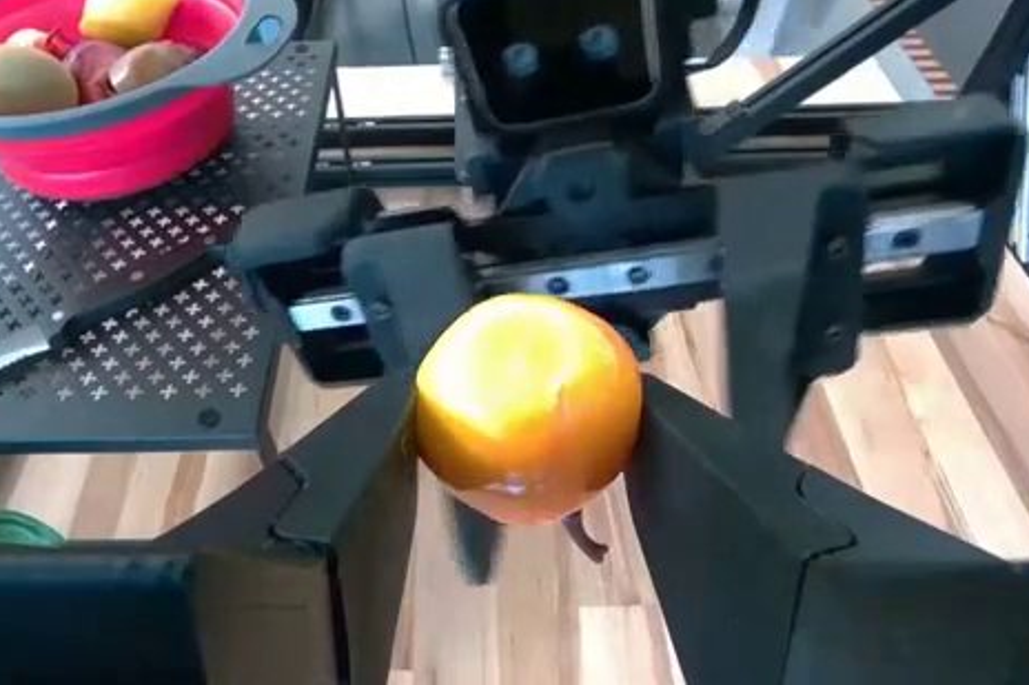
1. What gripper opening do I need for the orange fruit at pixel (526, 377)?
30 millimeters
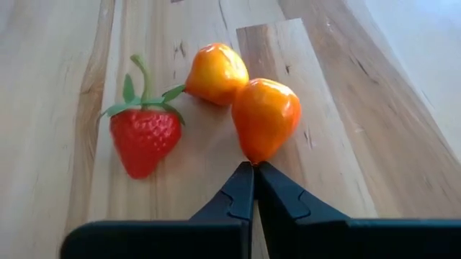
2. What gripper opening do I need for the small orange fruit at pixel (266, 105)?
31 millimeters
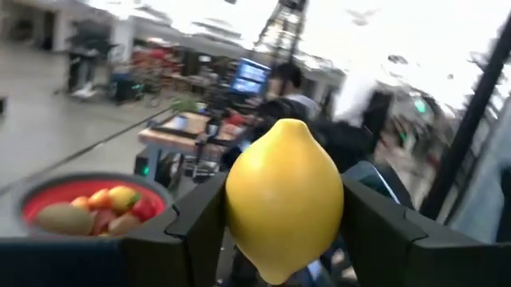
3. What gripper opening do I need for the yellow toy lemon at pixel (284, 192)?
44 millimeters
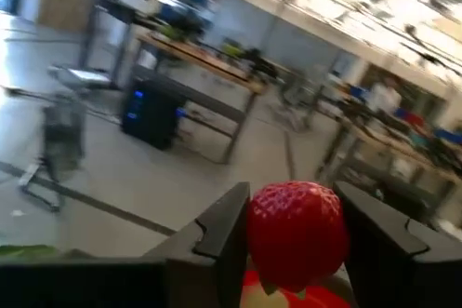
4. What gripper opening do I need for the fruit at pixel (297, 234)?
29 millimeters
